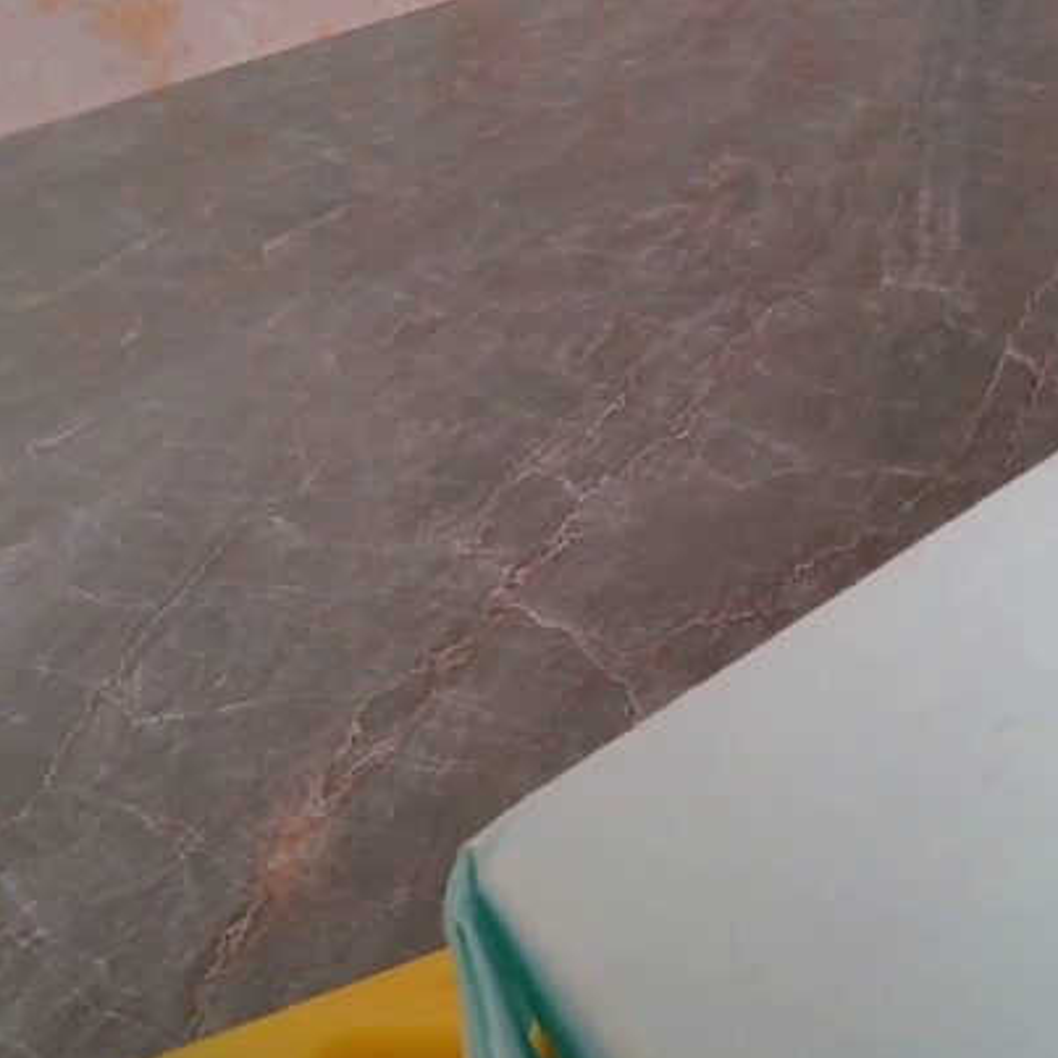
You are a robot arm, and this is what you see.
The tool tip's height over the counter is 2.3 inches.
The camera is 5.9 inches above the counter.
